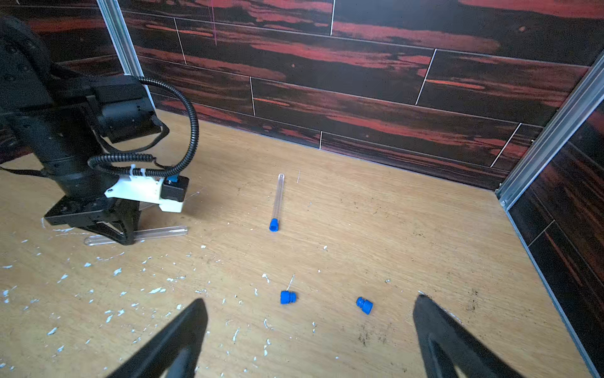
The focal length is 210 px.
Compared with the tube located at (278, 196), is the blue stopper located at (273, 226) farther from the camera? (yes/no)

no

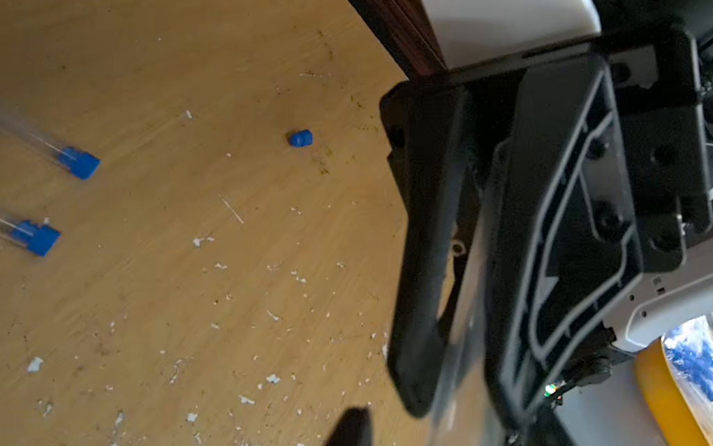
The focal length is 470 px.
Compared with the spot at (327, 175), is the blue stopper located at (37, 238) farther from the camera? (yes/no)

no

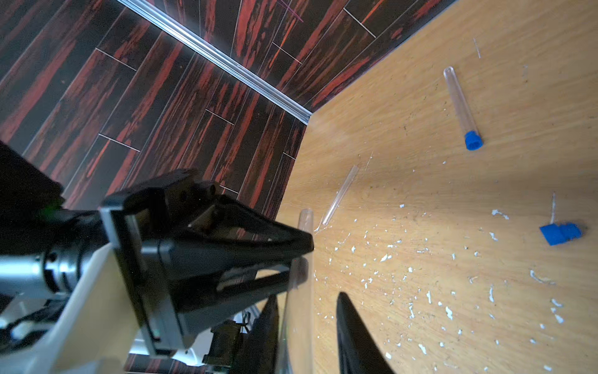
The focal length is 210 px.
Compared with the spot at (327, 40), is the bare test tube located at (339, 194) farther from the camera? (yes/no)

no

